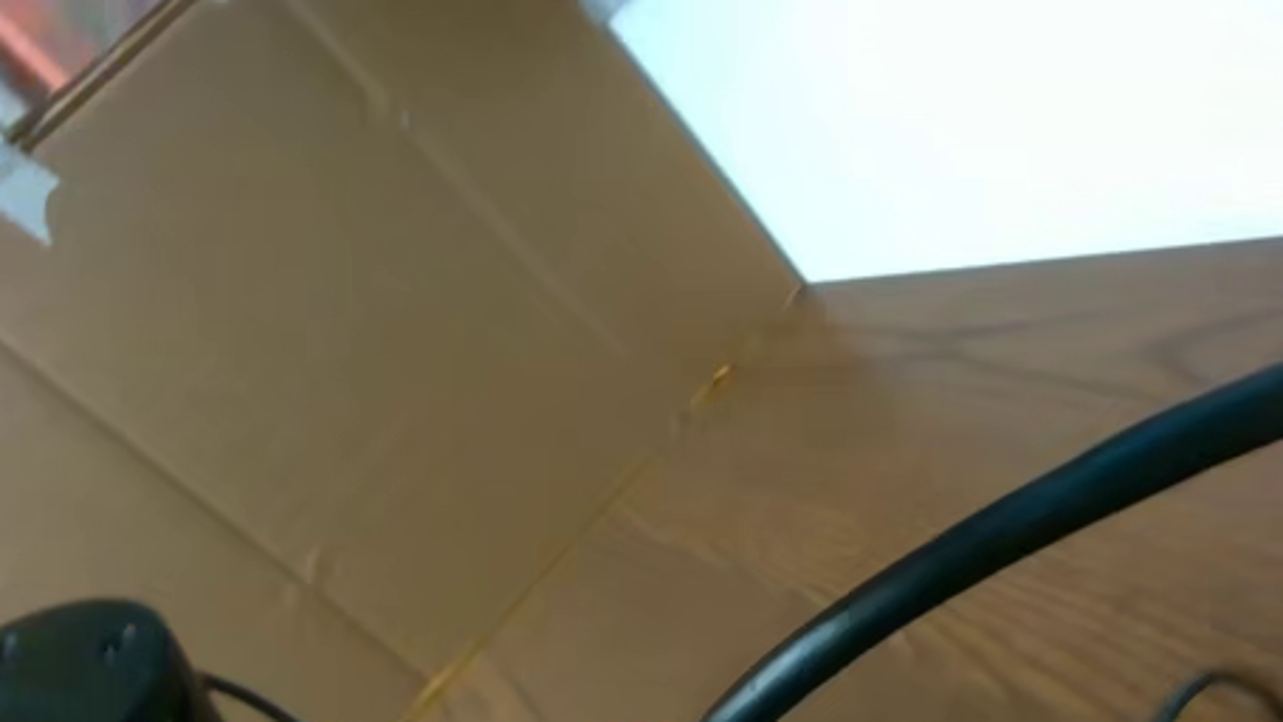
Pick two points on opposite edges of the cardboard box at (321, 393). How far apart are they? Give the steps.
Physical size ~ 59.4 cm
Edges: (46, 111), (519, 596)
Size in pixels = sqrt((519 - 46)**2 + (596 - 111)**2) = 677 px
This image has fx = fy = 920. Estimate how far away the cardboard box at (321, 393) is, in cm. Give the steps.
Depth = focal length * physical size / size in pixels = 920 * 59.4 / 677 = 80.7 cm
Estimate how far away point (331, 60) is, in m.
0.820
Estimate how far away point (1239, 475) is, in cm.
46.2
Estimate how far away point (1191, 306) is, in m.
0.575
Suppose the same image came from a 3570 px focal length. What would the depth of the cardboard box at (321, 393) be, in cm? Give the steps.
Depth = focal length * physical size / size in pixels = 3570 * 59.4 / 677 = 313.2 cm
